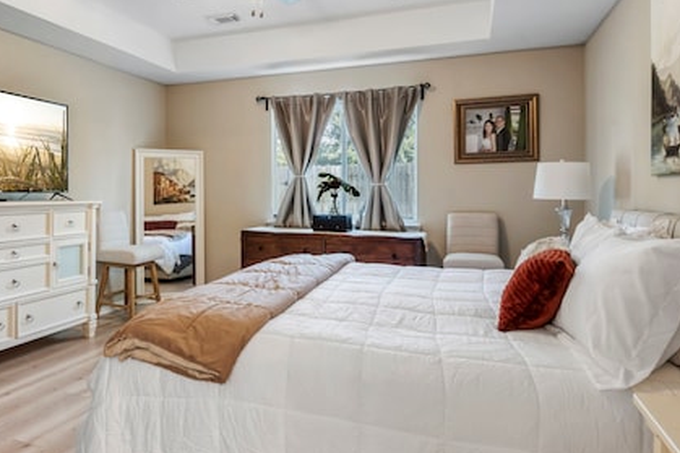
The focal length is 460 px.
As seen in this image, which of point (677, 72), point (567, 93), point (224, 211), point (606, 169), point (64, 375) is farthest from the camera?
point (224, 211)

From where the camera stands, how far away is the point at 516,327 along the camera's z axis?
1.76 meters

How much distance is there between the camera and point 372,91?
4697 mm

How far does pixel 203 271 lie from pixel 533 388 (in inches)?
172

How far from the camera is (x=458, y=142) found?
461 cm

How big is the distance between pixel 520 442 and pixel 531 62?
391cm

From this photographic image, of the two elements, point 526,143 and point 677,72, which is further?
point 526,143

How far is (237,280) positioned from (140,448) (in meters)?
0.88

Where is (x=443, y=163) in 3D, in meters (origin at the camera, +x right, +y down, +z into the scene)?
(0.97, -0.62, 4.68)

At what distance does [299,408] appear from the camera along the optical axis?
148 centimetres

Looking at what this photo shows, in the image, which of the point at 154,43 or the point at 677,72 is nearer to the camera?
the point at 677,72

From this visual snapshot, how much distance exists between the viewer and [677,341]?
1.43 meters

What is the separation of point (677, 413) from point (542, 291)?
0.69m

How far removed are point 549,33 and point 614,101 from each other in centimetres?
91

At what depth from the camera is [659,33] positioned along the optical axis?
2.54 metres

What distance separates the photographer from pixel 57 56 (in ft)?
12.4

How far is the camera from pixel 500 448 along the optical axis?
1.36m

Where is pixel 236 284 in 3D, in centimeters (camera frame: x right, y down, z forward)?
(-50, 27, 215)

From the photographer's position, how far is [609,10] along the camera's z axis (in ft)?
11.5

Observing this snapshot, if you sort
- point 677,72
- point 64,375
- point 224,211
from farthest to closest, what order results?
point 224,211, point 64,375, point 677,72

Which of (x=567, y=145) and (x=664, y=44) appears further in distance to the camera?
(x=567, y=145)

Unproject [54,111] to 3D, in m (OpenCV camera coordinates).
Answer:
(-2.37, -0.96, 3.51)

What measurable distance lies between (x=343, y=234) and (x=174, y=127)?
2547 millimetres
